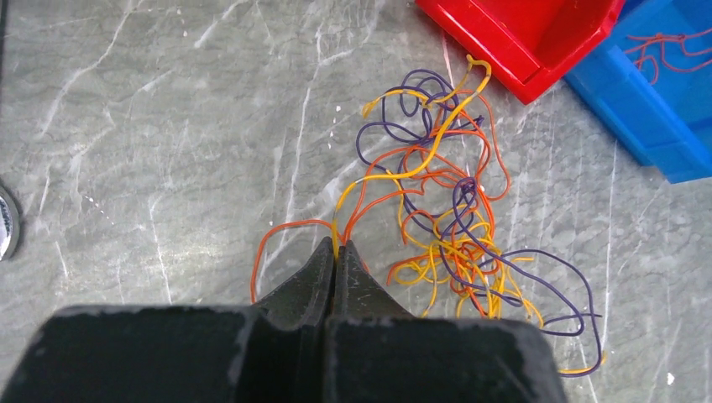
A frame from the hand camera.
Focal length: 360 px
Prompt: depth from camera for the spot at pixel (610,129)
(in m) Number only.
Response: 0.344

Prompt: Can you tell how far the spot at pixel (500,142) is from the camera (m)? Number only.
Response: 0.303

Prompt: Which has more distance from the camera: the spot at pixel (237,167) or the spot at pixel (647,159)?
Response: spot at pixel (647,159)

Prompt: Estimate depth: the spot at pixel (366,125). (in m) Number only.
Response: 0.266

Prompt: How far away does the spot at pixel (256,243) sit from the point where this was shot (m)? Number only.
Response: 0.228

